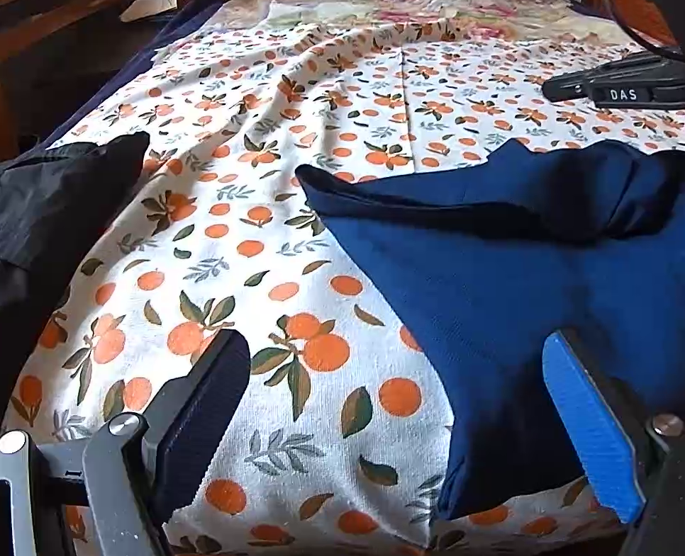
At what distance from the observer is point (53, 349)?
239mm

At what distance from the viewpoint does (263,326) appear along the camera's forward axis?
0.238 metres

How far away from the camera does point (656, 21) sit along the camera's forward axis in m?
0.996

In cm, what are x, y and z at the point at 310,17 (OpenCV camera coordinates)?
(-9.7, -65.0, 96.1)

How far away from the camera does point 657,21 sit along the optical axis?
985 millimetres

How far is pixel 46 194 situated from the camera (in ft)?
0.931

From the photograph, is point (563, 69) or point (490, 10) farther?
point (490, 10)

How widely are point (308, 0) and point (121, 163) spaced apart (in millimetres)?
1144

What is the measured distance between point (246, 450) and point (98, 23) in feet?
5.466

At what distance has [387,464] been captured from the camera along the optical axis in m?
0.187

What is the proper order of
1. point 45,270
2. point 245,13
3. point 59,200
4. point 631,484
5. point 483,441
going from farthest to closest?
point 245,13, point 59,200, point 45,270, point 483,441, point 631,484

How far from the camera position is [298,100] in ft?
1.709

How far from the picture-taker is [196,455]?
86mm

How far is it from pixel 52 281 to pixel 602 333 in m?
0.332

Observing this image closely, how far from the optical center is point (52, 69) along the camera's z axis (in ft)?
3.537

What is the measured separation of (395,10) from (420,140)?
84.7 cm

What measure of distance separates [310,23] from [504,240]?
817mm

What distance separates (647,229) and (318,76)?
49.4 centimetres

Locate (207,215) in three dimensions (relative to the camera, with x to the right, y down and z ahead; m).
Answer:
(-0.112, -0.049, 0.346)

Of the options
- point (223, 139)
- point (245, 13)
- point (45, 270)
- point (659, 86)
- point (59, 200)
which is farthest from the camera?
point (245, 13)

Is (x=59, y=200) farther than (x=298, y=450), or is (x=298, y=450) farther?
(x=59, y=200)

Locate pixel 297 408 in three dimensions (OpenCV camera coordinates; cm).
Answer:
(-2.2, 6.2, 20.0)
